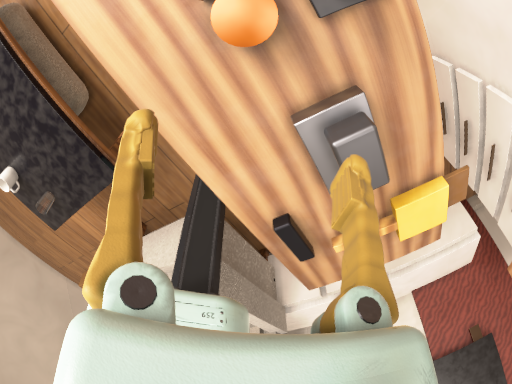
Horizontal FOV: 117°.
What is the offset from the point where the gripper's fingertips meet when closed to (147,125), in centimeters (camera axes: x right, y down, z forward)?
(-4.8, -0.9, -2.8)

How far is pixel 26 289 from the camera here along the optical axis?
5.818 ft

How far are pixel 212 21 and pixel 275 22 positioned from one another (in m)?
0.065

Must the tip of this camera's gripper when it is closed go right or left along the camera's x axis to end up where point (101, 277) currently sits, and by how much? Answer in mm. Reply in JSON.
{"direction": "left", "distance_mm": 38}

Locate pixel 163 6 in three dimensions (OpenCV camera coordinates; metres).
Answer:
(-0.107, -0.215, 0.222)

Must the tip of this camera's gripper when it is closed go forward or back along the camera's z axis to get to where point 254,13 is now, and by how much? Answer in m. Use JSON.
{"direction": "forward", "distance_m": 0.077}

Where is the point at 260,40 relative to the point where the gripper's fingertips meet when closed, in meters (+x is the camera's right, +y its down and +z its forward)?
(0.007, -0.139, 0.099)

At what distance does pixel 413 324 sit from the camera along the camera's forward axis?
1321 mm

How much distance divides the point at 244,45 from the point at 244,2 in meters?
0.048

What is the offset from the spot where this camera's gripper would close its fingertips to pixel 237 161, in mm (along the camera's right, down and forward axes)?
(-26, -24, 240)

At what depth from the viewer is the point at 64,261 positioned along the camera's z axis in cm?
207.2

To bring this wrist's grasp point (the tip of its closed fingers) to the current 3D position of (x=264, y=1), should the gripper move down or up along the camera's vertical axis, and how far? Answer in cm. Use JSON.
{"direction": "up", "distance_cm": 17.1}

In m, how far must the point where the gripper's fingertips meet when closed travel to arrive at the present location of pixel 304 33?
0.211

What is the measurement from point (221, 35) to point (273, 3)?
65 mm

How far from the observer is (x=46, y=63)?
2.395 feet

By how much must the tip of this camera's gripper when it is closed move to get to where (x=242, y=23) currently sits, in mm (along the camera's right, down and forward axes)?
(-12, -151, 84)

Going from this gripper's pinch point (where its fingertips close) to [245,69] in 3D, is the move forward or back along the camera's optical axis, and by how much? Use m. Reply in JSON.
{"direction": "forward", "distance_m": 0.148}

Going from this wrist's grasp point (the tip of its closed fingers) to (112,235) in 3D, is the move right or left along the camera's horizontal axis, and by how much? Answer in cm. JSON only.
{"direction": "left", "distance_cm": 3.9}

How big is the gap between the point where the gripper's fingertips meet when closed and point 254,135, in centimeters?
21.9

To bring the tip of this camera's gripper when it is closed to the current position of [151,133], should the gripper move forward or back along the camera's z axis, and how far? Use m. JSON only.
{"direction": "back", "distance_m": 0.030}
